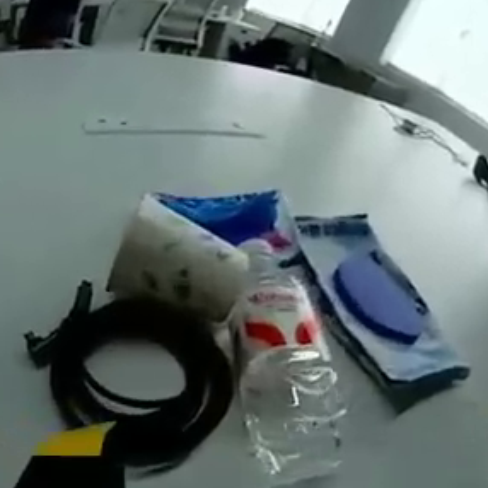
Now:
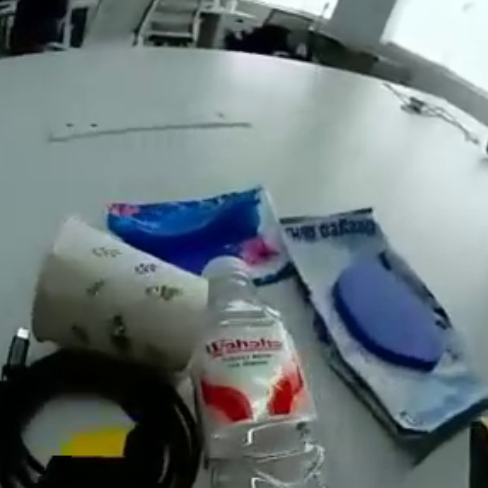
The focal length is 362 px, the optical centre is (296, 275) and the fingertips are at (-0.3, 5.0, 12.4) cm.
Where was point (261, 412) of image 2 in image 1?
[291, 344]
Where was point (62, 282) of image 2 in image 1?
[145, 237]
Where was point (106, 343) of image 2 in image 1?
[169, 291]
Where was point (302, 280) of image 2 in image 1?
[310, 266]
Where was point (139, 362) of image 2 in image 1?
[192, 309]
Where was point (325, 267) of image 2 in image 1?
[327, 258]
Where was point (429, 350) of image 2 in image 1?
[411, 328]
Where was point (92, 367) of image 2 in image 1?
[146, 317]
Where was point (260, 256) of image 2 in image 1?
[275, 246]
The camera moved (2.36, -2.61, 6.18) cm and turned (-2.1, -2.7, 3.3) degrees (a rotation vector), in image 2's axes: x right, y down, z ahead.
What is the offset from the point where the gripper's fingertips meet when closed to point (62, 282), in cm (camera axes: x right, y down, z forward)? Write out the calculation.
In image 1: (145, 237)
Lens distortion: too large to triangulate
Depth ≈ 13.5 cm
Right of the camera ≈ -10.3 cm
Down from the camera ≈ 0.3 cm
Offset = (right, down, depth) - fingertips = (-10.3, 0.3, 13.5) - (-0.3, 5.0, 12.4) = (-10.0, -4.7, 1.1) cm
Would the fingertips close on that exact spot? no
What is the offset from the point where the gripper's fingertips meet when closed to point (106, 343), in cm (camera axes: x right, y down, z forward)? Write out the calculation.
In image 1: (169, 291)
Lens distortion: too large to triangulate
Depth ≈ 15.5 cm
Right of the camera ≈ -9.1 cm
Down from the camera ≈ 3.3 cm
Offset = (right, down, depth) - fingertips = (-9.1, 3.3, 15.5) - (-0.3, 5.0, 12.4) = (-8.8, -1.7, 3.1) cm
Would the fingertips close on that exact spot? no
